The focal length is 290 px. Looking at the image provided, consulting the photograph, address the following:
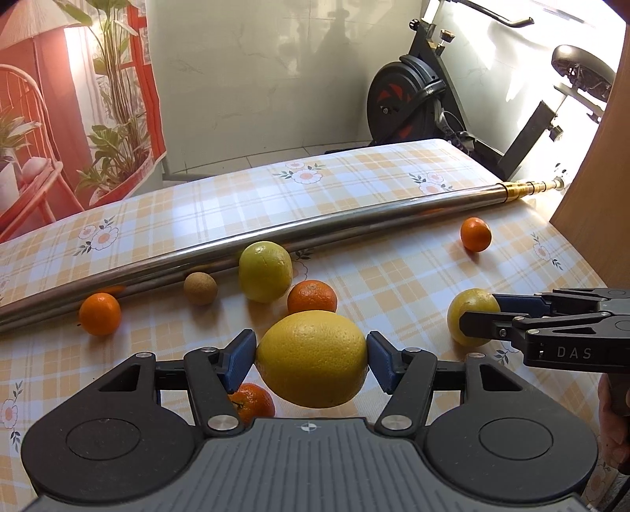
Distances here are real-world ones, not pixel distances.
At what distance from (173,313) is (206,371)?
16.7 centimetres

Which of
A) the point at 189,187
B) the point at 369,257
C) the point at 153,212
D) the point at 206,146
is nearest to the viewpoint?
the point at 369,257

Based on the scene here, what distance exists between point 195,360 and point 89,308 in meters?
0.17

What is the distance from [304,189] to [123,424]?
0.33 metres

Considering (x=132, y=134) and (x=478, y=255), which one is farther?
(x=132, y=134)

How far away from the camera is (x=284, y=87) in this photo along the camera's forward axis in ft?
3.77

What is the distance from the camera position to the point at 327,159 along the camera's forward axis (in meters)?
0.41

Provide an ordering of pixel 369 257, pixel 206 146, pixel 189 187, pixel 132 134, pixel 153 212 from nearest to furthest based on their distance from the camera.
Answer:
pixel 369 257, pixel 153 212, pixel 189 187, pixel 132 134, pixel 206 146

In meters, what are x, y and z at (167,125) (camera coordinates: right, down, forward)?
(-0.597, -0.593, 1.036)

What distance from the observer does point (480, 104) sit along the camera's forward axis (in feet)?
3.10

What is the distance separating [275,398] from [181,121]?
1.23 meters

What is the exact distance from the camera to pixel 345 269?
269mm

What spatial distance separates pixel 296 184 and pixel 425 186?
0.18m

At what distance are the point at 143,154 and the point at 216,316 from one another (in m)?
0.91

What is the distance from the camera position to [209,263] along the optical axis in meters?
0.24

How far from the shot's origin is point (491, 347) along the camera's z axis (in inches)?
8.49

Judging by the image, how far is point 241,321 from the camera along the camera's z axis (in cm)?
22.9

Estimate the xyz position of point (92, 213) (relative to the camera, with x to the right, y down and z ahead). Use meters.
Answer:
(-0.298, -0.073, 0.320)

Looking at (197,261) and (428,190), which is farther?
(428,190)

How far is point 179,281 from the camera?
9.76 inches

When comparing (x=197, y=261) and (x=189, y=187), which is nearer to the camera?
(x=197, y=261)

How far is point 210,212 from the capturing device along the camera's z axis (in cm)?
31.7

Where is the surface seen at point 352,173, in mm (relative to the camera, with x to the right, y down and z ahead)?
(58, -125, 382)
